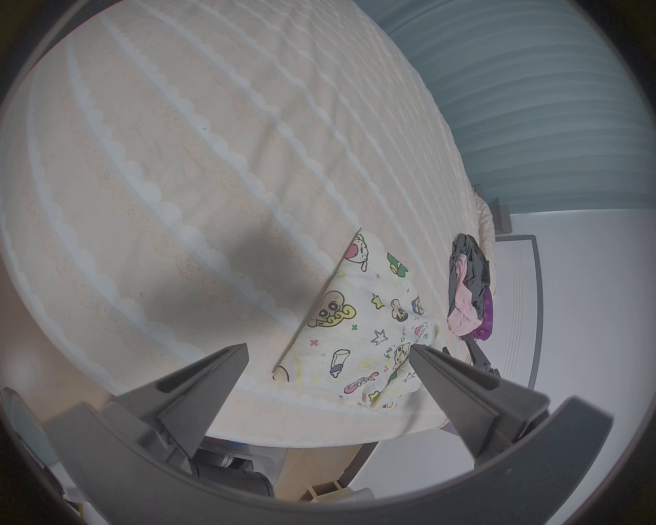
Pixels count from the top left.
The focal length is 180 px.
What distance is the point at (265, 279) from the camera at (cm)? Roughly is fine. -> 16 cm
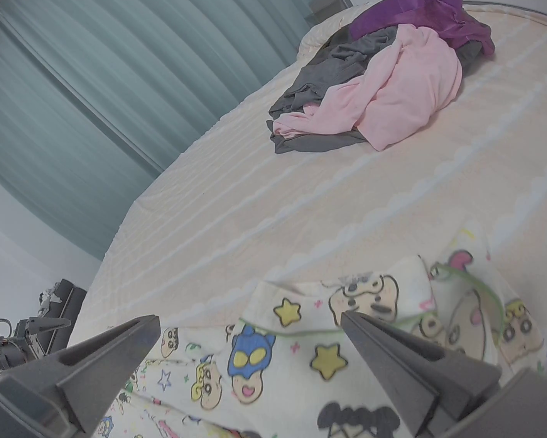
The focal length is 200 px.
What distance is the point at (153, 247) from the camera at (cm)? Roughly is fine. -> 47 cm
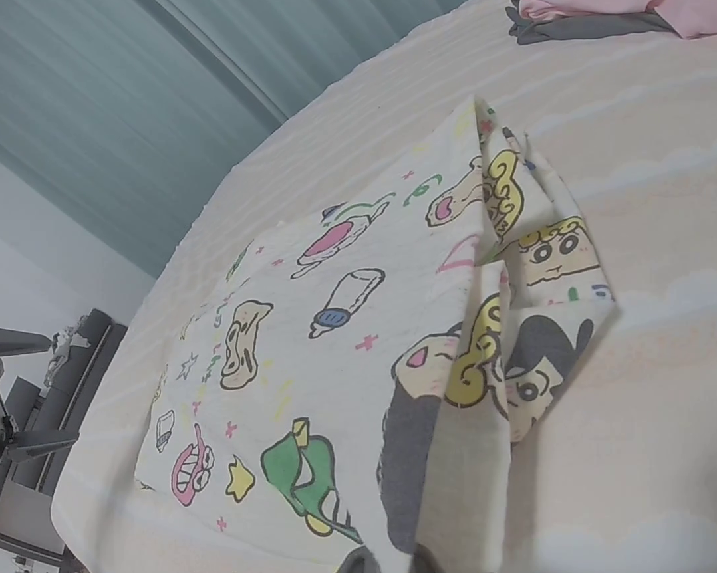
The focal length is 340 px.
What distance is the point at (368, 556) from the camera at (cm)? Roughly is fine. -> 7 cm
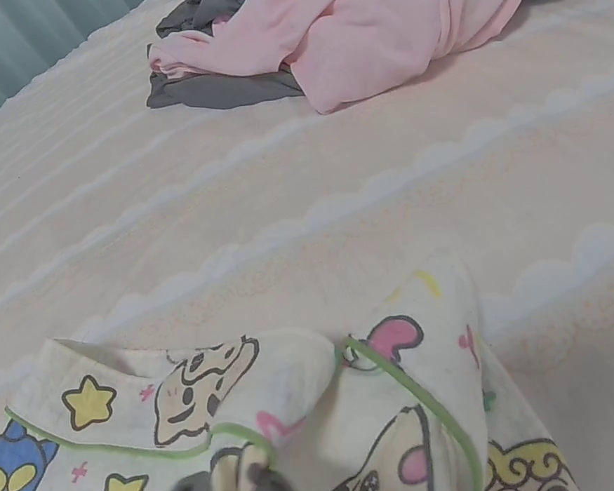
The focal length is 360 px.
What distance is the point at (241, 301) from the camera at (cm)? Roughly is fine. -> 16 cm
